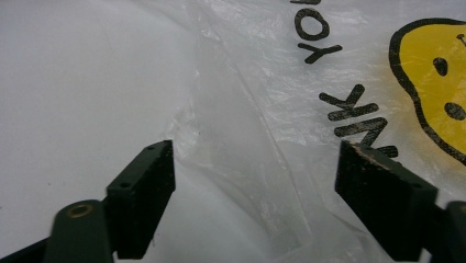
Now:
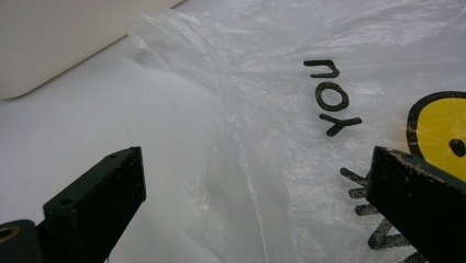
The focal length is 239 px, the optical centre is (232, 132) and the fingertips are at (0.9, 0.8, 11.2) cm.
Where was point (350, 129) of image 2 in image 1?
[329, 56]
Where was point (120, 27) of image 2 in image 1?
out of view
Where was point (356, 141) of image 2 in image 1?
[336, 67]
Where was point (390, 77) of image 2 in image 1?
[373, 5]
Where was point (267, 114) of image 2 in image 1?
[242, 41]
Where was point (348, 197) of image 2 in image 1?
[327, 120]
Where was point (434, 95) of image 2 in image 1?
[417, 22]
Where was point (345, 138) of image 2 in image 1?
[325, 65]
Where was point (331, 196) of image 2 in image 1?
[309, 120]
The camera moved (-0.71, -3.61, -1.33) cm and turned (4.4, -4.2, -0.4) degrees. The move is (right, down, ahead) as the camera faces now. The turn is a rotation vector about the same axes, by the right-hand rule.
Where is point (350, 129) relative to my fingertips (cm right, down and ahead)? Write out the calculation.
Same point in image 1: (329, 56)
Lens distortion: small
Corrected for the turn = (329, 56) rotated by (-4.4, 4.2, 0.4) degrees = (348, 74)
Disparity in y = 74 - 129 = -55 px
Pixels from centre = 74 - 132 = -58 px
Depth = (focal length * move down - pixels from centre * move ahead) / disparity = (239 * (-3.61) - (-58) * (-1.33)) / (-55) = (-862.79 - 77.14) / (-55) = -939.93 / (-55) = 17.1 cm
Right of the camera = (x - centre x) * depth / focal length = (350 - 232) * 17.1 / 239 = 8.4 cm
Down from the camera = (y - centre y) * depth / focal length = (129 - 132) * 17.1 / 239 = -0.2 cm
From the fingertips = (right, down, depth) - fingertips = (8.4, -0.2, 17.1) - (0.9, 0.8, 11.2) = (7.5, -1.0, 5.9) cm
Between the fingers? no
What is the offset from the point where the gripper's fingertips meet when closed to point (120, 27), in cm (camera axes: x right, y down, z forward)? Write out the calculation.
Same point in image 1: out of view, so can't triangulate
Estimated depth ≈ 24.4 cm
Right of the camera = (x - centre x) * depth / focal length = (120 - 232) * 24.4 / 239 = -11.4 cm
Down from the camera = (y - centre y) * depth / focal length = (27 - 132) * 24.4 / 239 = -10.7 cm
From the fingertips = (right, down, depth) - fingertips = (-11.4, -10.7, 24.4) - (0.9, 0.8, 11.2) = (-12.3, -11.5, 13.2) cm
Between the fingers? no
